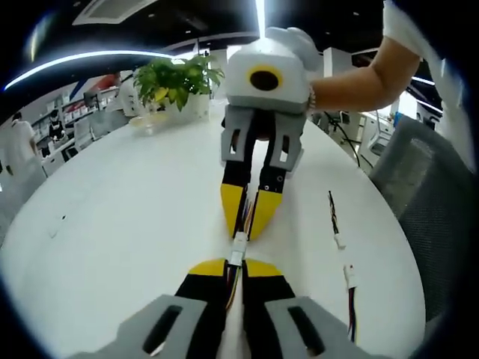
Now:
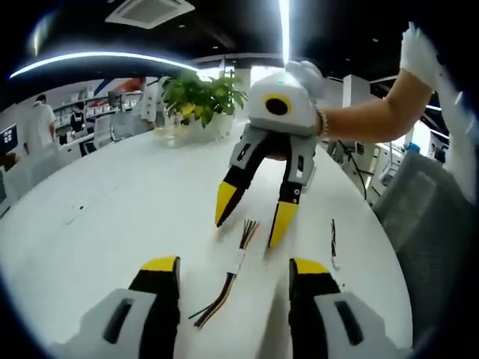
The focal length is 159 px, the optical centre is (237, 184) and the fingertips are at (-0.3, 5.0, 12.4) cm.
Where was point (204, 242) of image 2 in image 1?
[204, 233]
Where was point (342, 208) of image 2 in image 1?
[337, 178]
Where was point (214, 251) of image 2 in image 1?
[214, 242]
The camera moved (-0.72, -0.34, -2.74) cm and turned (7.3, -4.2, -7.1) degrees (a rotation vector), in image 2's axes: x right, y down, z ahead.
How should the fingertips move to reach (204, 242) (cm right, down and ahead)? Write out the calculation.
In image 1: (204, 233)
Lens distortion: small
With the camera's turn undone = (204, 233) rotated by (-7.3, 4.2, 7.1) degrees = (207, 251)
Disparity in y = 251 - 242 = 9 px, too small to triangulate
Depth ≈ 18.7 cm
Right of the camera ≈ -4.1 cm
Down from the camera ≈ 7.2 cm
From the fingertips = (right, down, depth) - fingertips = (-4.1, 7.2, 18.7) - (-0.3, 5.0, 12.4) = (-3.8, 2.2, 6.3) cm
Between the fingers? no
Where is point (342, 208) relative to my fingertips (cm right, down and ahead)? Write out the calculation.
In image 1: (337, 178)
Lens distortion: too large to triangulate
Depth ≈ 26.0 cm
Right of the camera ≈ 20.5 cm
Down from the camera ≈ 4.6 cm
From the fingertips = (right, down, depth) - fingertips = (20.5, 4.6, 26.0) - (-0.3, 5.0, 12.4) = (20.8, -0.4, 13.6) cm
Between the fingers? no
